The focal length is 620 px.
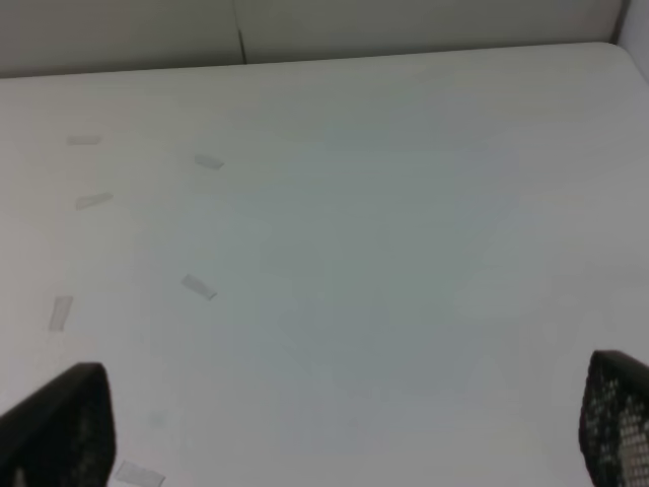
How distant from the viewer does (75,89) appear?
649mm

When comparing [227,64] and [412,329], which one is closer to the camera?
[412,329]

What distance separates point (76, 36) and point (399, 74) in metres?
0.333

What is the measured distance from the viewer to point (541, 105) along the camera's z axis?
0.606 metres

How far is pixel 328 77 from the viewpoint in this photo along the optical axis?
649mm

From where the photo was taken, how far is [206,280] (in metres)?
0.478

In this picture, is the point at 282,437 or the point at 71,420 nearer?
the point at 71,420

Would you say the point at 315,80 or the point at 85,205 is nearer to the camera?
the point at 85,205

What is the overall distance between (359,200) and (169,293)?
0.575 feet

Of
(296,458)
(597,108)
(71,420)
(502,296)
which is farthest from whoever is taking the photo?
(597,108)

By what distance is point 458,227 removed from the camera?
0.503 metres

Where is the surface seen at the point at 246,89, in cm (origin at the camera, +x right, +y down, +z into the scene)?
(-8.3, -15.9, 64.1)

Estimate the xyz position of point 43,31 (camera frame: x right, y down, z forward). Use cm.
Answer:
(-28.7, -21.4, 63.1)

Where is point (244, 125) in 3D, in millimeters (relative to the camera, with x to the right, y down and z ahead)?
(-80, -115, 602)

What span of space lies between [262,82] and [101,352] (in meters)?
0.335

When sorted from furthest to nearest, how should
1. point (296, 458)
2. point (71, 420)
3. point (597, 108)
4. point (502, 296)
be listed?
point (597, 108) → point (502, 296) → point (296, 458) → point (71, 420)

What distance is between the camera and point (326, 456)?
0.382 meters

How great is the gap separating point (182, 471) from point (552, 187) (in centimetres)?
36.9

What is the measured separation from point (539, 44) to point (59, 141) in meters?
0.508

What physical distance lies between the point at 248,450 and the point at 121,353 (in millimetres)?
120

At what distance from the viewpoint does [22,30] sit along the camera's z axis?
62.8cm

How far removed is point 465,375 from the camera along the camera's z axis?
0.415 m

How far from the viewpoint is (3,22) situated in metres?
0.617
